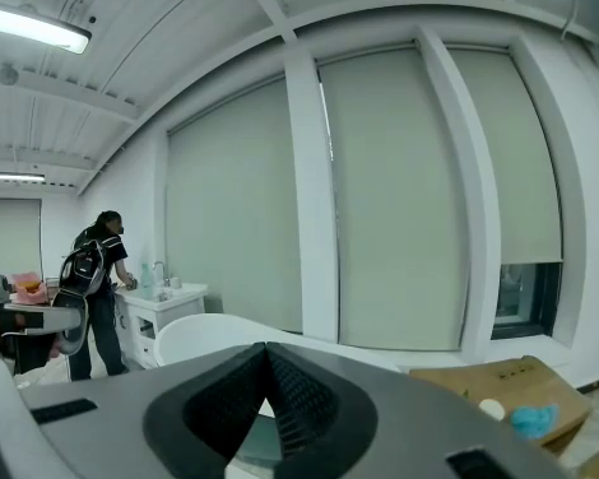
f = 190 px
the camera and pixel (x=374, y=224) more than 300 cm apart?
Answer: No.
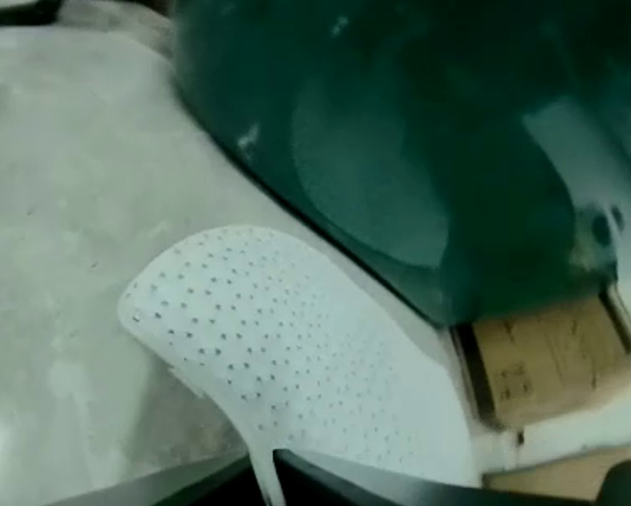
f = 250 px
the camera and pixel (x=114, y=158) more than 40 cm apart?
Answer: No.
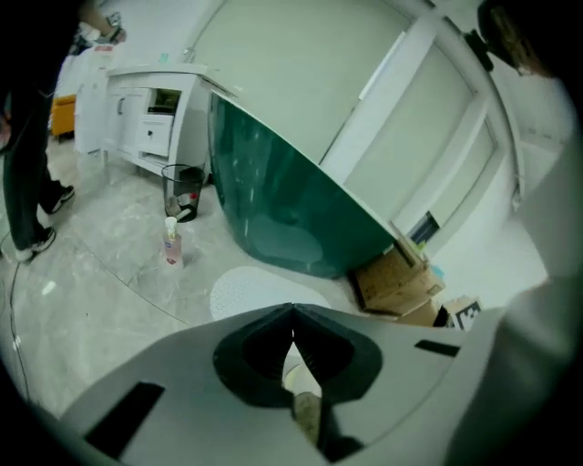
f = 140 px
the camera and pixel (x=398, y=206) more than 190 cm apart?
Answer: No.
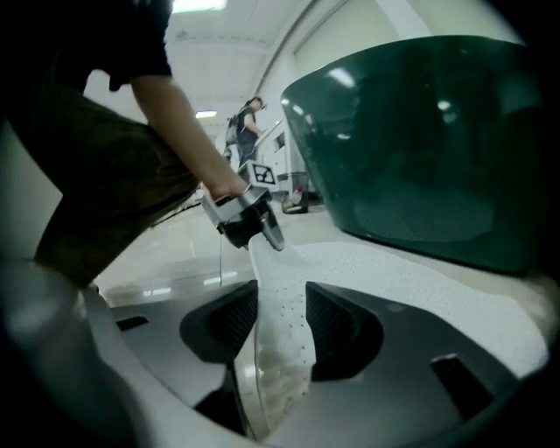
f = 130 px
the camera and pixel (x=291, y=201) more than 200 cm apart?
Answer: No.
